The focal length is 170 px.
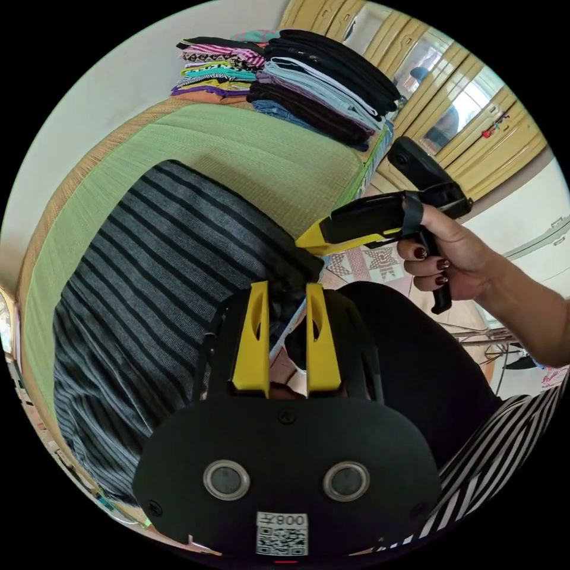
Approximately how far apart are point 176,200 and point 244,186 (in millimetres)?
125

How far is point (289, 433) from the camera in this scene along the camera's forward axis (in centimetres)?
4.2

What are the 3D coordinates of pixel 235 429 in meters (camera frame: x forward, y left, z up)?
(0.042, 0.018, -0.046)

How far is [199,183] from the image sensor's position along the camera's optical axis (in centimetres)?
16.4

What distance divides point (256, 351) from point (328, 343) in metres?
0.035

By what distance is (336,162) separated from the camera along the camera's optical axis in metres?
0.315

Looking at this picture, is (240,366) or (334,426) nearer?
(334,426)

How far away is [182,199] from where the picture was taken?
0.159 m

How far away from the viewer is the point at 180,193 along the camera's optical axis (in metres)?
0.159

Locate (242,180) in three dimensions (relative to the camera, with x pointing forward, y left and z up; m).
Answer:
(0.248, 0.081, 0.192)

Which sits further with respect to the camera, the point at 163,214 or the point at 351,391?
the point at 163,214

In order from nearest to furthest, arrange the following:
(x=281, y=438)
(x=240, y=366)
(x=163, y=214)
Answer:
(x=281, y=438), (x=240, y=366), (x=163, y=214)

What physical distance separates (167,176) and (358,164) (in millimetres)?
421

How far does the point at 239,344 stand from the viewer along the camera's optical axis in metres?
0.078

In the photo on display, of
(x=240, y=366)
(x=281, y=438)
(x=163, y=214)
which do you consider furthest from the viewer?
(x=163, y=214)

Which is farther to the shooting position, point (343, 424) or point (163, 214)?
point (163, 214)

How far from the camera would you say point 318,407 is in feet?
0.161

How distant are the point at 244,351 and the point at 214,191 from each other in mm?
183

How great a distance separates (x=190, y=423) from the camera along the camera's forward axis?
0.041 m

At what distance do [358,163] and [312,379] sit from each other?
48.6cm

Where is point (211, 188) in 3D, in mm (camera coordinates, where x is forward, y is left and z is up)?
(165, 92, 122)

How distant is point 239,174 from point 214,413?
0.330 meters

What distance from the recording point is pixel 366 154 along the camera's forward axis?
0.358m
